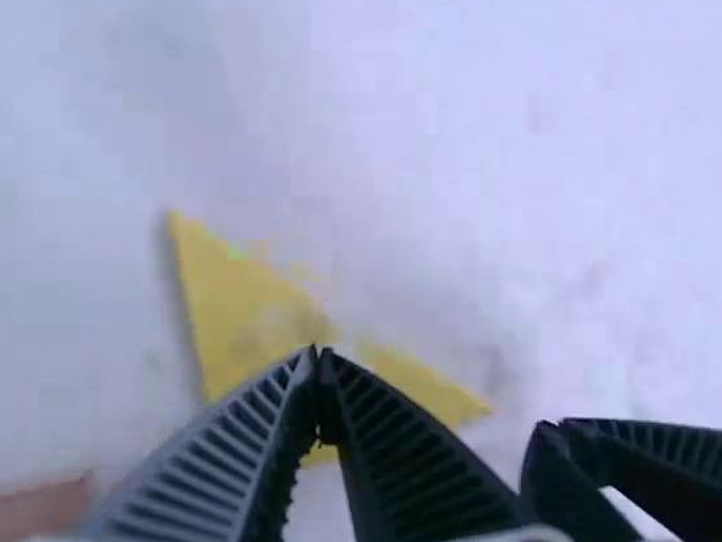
Range to pixel <331, 185>?
A) 14.7 cm
B) 8.0 cm
A
Camera distance of pixel <466, 244>?
A) 8.4 cm
B) 15.3 cm
B
Can you estimate how far pixel <166, 54> is from pixel <401, 260>?
A) 7.5 cm
B) 16.4 cm
C) 3.5 cm
A
